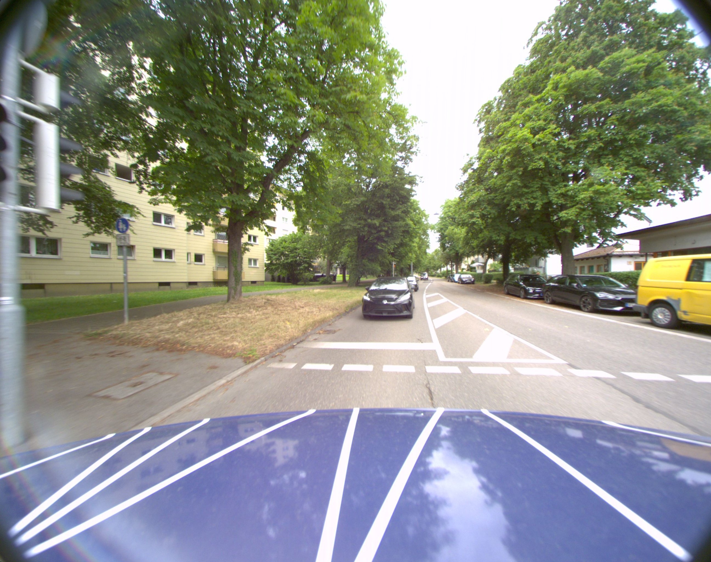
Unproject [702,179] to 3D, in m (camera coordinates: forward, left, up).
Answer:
(14.26, -19.75, 5.93)

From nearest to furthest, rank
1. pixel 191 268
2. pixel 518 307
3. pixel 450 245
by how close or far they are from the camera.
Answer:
pixel 518 307, pixel 191 268, pixel 450 245

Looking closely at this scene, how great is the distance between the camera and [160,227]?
1845 cm

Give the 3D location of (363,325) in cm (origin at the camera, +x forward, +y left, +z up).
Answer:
(845, -23, -141)

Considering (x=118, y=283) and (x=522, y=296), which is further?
(x=118, y=283)

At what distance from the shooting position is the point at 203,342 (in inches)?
224

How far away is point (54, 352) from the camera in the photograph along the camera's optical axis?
17.3 feet

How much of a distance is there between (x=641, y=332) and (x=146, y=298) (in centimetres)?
2162

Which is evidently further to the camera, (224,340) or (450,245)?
(450,245)

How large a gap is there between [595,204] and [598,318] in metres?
6.66

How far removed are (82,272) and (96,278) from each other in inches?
28.2

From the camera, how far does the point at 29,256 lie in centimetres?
1325

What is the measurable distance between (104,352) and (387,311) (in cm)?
737

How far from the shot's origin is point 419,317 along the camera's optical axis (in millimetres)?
9559

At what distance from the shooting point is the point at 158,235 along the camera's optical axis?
18385 millimetres

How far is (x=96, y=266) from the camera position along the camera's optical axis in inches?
607

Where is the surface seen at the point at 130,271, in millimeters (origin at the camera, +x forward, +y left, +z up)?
(16917, 15373, 849)

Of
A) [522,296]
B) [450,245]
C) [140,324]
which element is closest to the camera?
[140,324]

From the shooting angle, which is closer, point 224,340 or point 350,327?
point 224,340

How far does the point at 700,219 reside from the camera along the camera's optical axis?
1232cm

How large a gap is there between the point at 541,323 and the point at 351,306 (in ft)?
23.9

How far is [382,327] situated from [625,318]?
8.74 metres

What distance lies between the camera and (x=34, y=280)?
13316mm
